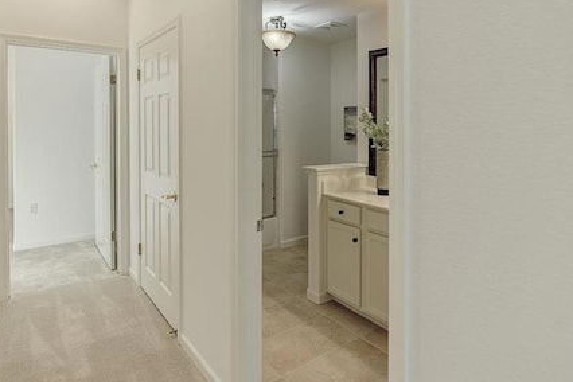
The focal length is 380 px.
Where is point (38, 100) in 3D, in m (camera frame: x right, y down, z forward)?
(-2.82, -1.03, 4.06)

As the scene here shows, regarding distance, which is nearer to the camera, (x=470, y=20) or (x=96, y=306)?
(x=470, y=20)

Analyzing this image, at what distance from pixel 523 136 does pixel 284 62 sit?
153 inches

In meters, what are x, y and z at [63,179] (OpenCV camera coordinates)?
(-2.65, -0.14, 4.36)

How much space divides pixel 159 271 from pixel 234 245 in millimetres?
1254

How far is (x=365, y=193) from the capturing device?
3.09 m

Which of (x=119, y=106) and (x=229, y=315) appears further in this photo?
(x=119, y=106)

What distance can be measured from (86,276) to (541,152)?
3655 mm

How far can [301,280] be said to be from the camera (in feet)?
11.8

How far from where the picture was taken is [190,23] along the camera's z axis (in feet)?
6.86

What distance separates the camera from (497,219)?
2.82 feet

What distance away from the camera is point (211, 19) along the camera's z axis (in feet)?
6.12

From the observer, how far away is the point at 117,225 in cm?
345

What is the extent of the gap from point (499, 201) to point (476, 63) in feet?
1.00

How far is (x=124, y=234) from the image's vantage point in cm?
344

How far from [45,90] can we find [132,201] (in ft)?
6.69

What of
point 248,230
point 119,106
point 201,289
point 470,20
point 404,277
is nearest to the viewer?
point 470,20

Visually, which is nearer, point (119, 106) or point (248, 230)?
point (248, 230)

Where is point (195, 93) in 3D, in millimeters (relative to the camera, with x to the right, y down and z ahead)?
(-514, -553, 2064)

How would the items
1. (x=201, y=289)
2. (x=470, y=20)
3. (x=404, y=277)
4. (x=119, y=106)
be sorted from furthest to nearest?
(x=119, y=106) → (x=201, y=289) → (x=404, y=277) → (x=470, y=20)

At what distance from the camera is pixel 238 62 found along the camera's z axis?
5.44ft

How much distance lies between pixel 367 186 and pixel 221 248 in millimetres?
1799

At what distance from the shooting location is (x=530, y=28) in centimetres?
76
